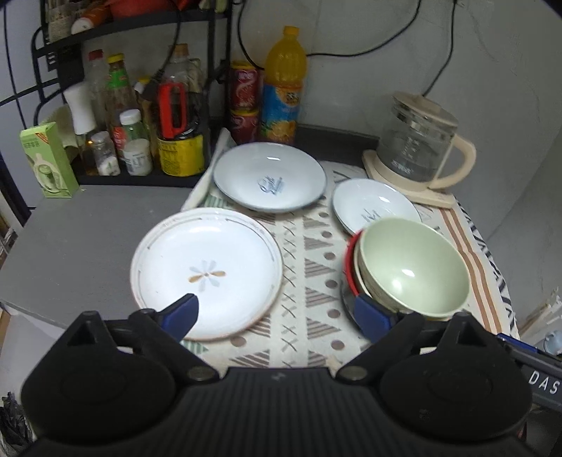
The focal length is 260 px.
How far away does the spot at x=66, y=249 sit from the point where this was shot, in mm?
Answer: I'd say 355 mm.
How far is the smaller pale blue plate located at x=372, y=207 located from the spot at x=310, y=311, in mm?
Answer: roughly 256 mm
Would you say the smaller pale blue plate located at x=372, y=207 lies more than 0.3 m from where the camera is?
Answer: Yep
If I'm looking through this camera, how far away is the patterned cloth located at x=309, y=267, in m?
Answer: That's 0.386 m.
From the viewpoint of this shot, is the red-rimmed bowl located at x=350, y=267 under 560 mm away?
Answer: Yep
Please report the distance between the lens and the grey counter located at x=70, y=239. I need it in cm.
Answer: It's roughly 36.9 cm from the lens.
